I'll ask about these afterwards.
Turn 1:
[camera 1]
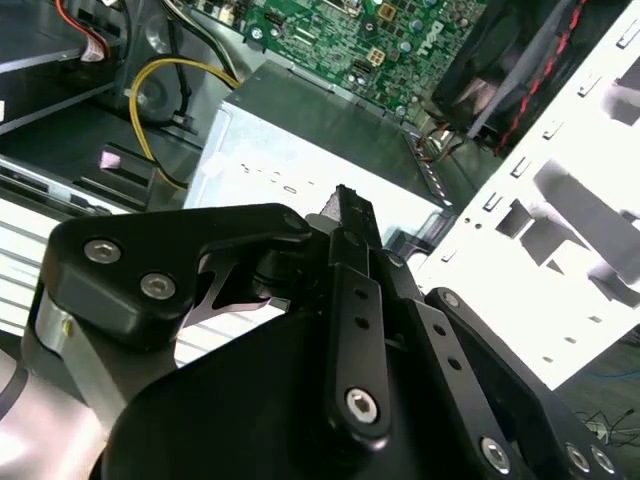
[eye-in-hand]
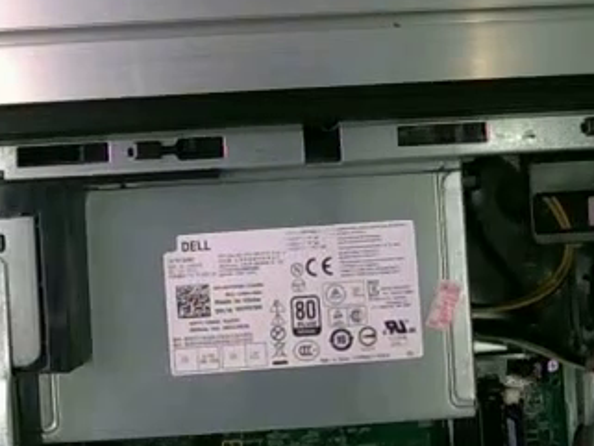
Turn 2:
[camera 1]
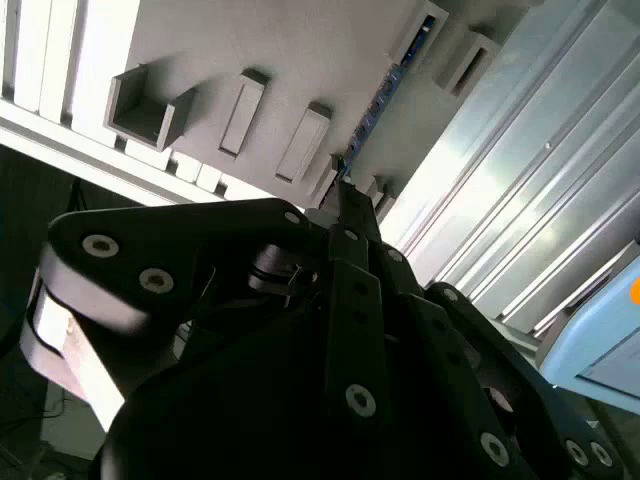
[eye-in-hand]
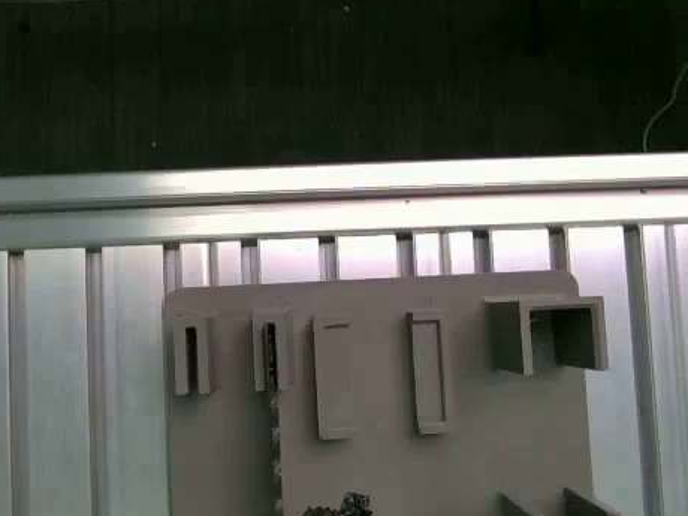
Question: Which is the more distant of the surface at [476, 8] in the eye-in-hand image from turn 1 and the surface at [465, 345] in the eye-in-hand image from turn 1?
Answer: The surface at [476, 8] in the eye-in-hand image from turn 1

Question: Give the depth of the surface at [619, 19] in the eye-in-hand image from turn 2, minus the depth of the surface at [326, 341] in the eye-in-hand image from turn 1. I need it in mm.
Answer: 1060 millimetres

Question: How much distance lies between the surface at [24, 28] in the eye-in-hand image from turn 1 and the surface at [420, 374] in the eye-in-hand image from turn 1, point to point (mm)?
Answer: 271 millimetres

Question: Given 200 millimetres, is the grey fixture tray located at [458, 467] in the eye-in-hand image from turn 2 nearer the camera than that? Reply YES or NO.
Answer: NO

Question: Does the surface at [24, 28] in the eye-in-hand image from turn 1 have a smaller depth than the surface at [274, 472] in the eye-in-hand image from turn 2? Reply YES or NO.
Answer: NO

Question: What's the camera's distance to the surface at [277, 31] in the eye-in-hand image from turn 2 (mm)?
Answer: 1176 millimetres

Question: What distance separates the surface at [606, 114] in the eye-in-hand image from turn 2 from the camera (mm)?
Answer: 1254 millimetres

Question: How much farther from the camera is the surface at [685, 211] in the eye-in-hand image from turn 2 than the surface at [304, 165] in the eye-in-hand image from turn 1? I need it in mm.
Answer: 123 millimetres

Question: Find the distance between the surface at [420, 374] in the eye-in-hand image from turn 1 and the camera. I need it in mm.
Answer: 229 millimetres

